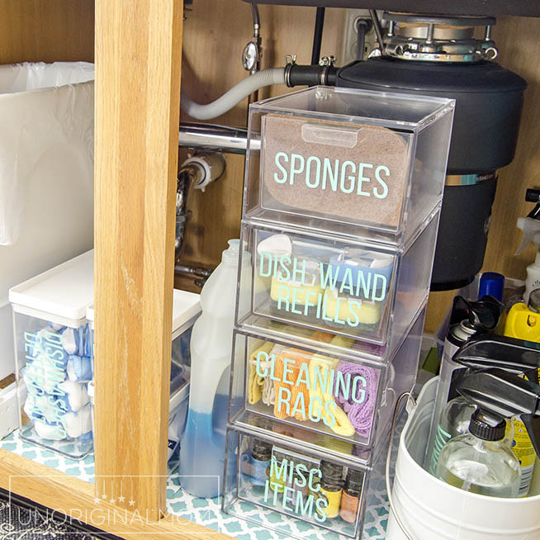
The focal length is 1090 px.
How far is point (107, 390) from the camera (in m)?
1.149
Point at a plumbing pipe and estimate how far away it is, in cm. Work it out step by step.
Position in the image: (233, 94)
Opposite edges: (187, 114), (284, 72)
Apparent size = sqrt((284 - 187)**2 + (114 - 72)**2) = 106 px
True size ~ 13.7 cm
Depth = focal length * true size / apparent size = 1090 * 13.7 / 106 = 140.9 cm
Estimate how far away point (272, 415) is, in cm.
115.2
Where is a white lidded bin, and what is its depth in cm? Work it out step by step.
Position in the image: (54, 356)
Opposite edges: (56, 267), (58, 452)
Apparent size = sqrt((58 - 56)**2 + (452 - 267)**2) = 185 px
True size ~ 21.7 cm
Depth = focal length * true size / apparent size = 1090 * 21.7 / 185 = 127.9 cm
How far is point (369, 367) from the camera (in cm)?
110.1
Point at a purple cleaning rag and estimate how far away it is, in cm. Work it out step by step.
Position in the image: (369, 401)
Opposite edges: (357, 364), (362, 435)
Apparent size = sqrt((362 - 357)**2 + (435 - 364)**2) = 71 px
True size ~ 7.3 cm
Depth = focal length * true size / apparent size = 1090 * 7.3 / 71 = 112.1 cm
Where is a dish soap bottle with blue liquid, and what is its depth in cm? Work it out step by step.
Position in the image: (210, 380)
Opposite edges: (198, 496), (228, 241)
Apparent size = sqrt((228 - 198)**2 + (496 - 241)**2) = 257 px
True size ~ 28.6 cm
Depth = focal length * true size / apparent size = 1090 * 28.6 / 257 = 121.3 cm
